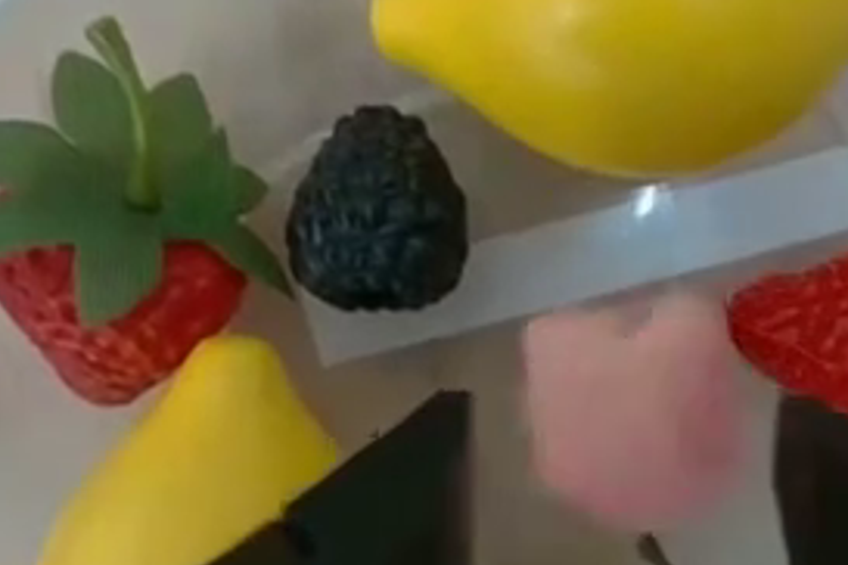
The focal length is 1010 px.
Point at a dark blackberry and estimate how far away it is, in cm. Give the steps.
Pixel: (380, 203)
Edges: (377, 107), (377, 308)
Apparent size = 308 - 107 = 201 px
Real size ~ 2.8 cm
Depth = focal length * real size / apparent size = 1010 * 2.8 / 201 = 14.1 cm
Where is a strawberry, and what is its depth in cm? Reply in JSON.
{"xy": [116, 249], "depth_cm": 13.7}
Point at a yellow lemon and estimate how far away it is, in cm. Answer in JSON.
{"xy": [641, 4], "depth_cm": 12.1}
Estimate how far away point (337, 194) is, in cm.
13.3
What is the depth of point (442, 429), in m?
0.095
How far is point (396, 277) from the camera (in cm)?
13.2
